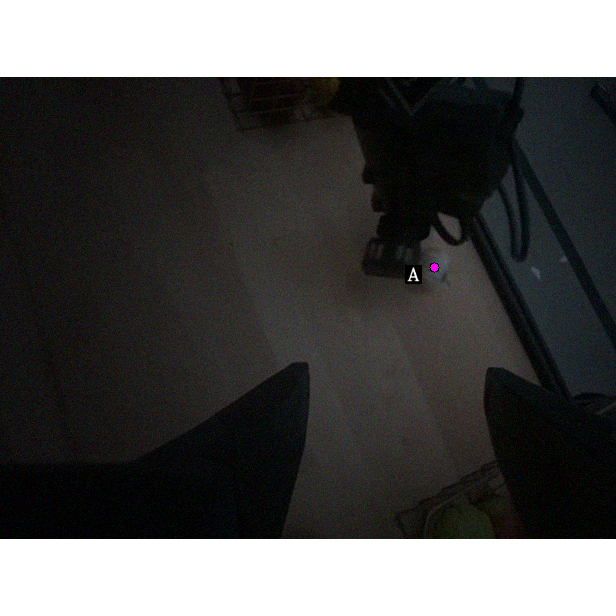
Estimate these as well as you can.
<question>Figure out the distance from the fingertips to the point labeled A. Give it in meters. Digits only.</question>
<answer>0.416</answer>
